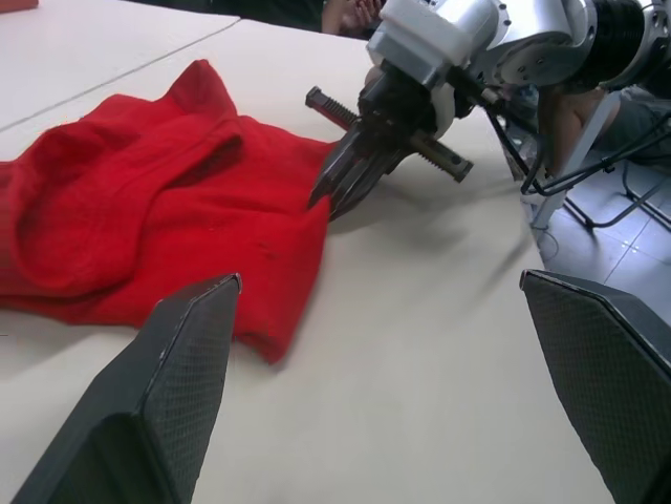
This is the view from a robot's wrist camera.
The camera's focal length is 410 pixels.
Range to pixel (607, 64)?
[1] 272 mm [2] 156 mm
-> [1] 272 mm
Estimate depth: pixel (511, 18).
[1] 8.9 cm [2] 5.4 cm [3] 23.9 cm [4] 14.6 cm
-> [3] 23.9 cm
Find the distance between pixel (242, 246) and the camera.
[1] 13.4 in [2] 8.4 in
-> [2] 8.4 in
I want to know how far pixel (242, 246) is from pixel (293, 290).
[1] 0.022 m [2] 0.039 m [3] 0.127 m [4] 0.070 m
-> [2] 0.039 m
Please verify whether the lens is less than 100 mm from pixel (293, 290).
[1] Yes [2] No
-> [2] No
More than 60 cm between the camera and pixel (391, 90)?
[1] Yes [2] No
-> [2] No
